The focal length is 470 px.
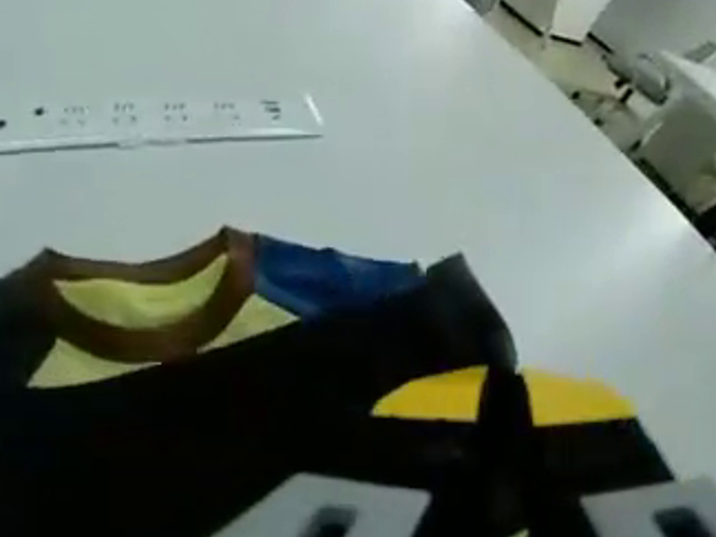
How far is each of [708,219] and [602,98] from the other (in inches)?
98.84

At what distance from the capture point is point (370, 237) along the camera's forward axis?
0.319 meters

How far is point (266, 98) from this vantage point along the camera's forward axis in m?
0.377

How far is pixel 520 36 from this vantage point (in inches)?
128.32

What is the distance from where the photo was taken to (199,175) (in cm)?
30.2

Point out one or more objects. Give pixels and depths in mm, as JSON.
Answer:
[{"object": "white power strip", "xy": [144, 122], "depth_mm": 311}]

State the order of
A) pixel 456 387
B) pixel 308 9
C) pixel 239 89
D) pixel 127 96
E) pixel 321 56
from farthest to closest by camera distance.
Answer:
pixel 308 9 > pixel 321 56 > pixel 239 89 > pixel 127 96 > pixel 456 387

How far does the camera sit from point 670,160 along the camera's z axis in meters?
2.251

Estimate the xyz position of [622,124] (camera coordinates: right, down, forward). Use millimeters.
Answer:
(1676, -903, 2535)

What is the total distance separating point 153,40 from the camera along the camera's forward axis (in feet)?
1.216

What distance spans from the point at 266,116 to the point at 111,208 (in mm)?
156

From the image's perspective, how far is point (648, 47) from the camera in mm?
3666

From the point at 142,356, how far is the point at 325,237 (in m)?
0.146

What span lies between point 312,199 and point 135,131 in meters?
0.142

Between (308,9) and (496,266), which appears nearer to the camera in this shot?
(496,266)

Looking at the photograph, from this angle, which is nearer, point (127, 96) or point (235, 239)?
point (235, 239)

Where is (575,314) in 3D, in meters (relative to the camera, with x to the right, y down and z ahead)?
(0.164, 0.040, 0.332)

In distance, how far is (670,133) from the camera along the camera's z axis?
2.170 metres
